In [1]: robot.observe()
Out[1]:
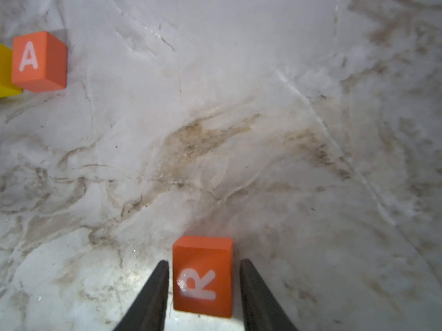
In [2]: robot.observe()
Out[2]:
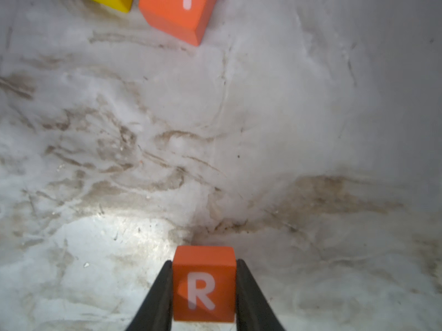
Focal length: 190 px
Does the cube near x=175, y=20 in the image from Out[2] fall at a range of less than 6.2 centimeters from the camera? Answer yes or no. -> No.
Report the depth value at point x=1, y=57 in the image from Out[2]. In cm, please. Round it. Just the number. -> 10
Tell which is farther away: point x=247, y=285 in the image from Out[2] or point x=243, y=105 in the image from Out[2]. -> point x=243, y=105 in the image from Out[2]
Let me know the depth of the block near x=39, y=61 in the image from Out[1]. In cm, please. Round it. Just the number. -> 11
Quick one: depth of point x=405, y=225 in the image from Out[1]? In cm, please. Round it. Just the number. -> 9
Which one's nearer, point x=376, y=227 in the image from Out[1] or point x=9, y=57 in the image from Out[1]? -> point x=376, y=227 in the image from Out[1]
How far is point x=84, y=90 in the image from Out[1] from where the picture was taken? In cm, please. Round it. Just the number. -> 12
